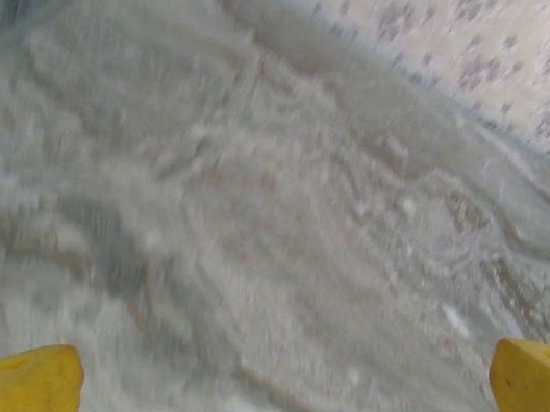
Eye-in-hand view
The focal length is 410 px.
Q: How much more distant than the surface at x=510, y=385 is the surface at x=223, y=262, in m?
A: 0.219
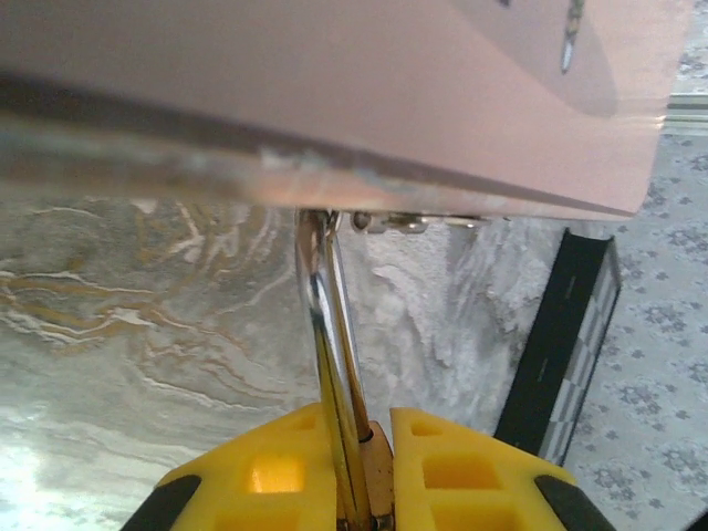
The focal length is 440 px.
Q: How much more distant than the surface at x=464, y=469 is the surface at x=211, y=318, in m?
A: 0.056
